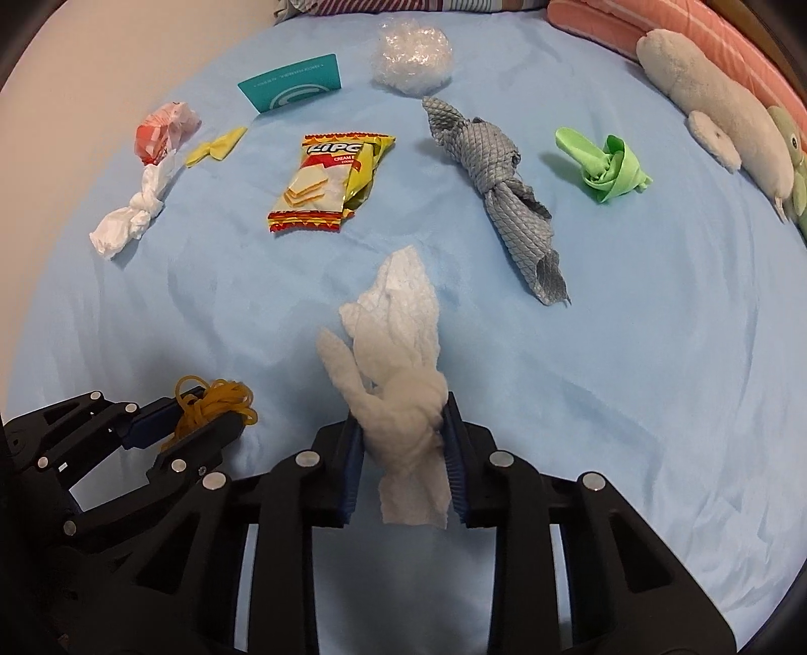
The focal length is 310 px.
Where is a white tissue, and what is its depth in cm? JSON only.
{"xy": [391, 324], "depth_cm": 12.8}
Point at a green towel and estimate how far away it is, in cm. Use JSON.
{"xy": [612, 171], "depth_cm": 14.3}
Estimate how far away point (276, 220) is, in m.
0.17
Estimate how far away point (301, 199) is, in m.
0.16
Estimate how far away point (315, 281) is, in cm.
16.6
